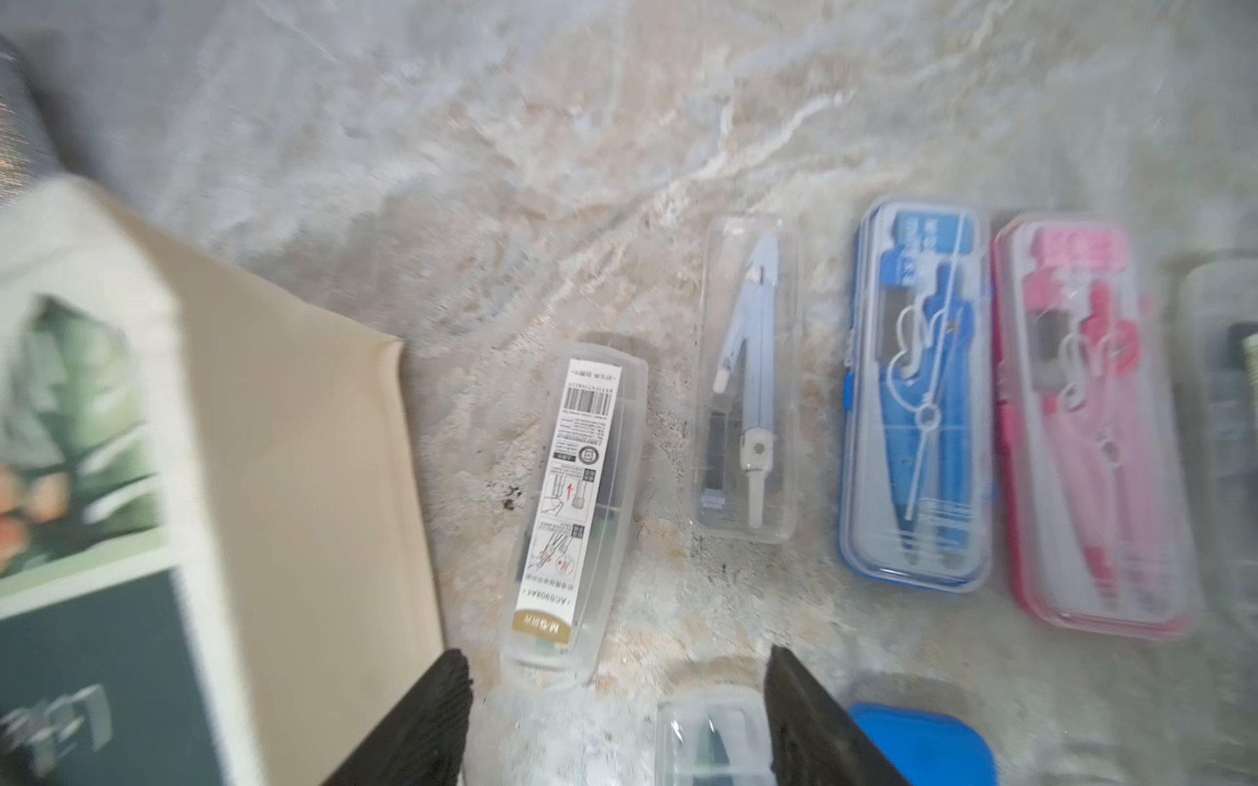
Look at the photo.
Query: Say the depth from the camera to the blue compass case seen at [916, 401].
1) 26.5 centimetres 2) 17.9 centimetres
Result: 2
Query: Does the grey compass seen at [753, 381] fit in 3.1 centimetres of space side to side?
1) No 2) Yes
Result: 1
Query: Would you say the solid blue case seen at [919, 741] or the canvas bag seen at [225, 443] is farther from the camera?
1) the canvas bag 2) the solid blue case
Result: 2
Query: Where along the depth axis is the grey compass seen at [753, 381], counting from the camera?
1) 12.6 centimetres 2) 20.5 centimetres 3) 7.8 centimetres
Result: 2
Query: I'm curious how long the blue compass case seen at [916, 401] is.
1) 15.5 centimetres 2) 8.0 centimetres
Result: 1
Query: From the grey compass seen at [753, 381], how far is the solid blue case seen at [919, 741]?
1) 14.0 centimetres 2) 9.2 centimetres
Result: 1
